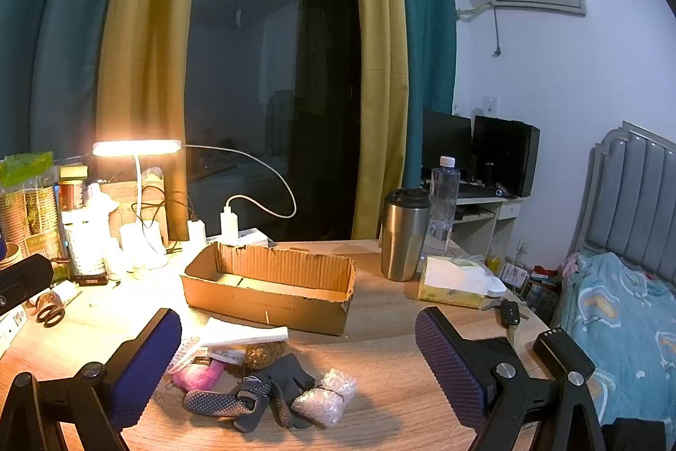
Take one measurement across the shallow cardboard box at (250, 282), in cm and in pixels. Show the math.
True size ≈ 28.4 cm
Edge pixels: (184, 273), (351, 297)
Apparent size = √((351 - 184)² + (297 - 273)²) = 169 px
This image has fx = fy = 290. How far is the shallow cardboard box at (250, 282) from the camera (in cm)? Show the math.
Depth = focal length · true size / apparent size = 290 · 28.4 / 169 = 48.7 cm
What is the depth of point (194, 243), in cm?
56.9
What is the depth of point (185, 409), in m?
0.255
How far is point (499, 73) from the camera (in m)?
1.463
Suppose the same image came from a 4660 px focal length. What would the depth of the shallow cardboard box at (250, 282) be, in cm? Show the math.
Depth = focal length · true size / apparent size = 4660 · 28.4 / 169 = 783.1 cm
